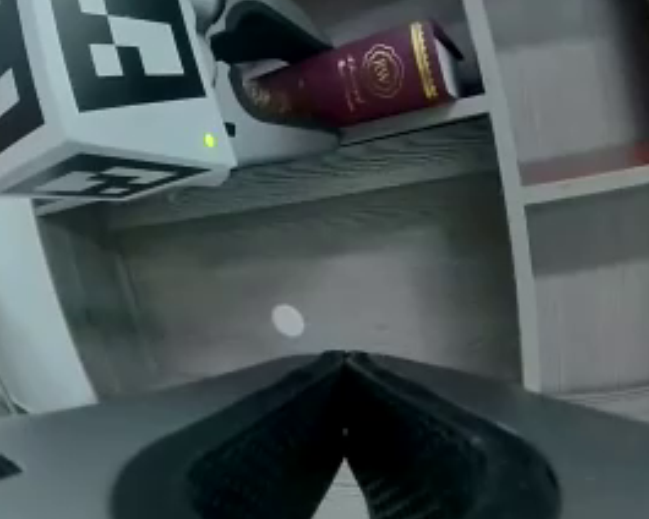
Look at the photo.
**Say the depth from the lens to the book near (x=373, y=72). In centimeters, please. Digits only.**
18.0

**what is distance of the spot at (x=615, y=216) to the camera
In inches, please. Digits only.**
11.8

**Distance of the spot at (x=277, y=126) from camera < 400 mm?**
Yes.

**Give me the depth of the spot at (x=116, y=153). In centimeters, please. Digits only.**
8.4

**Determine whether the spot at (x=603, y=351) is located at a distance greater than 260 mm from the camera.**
Yes.

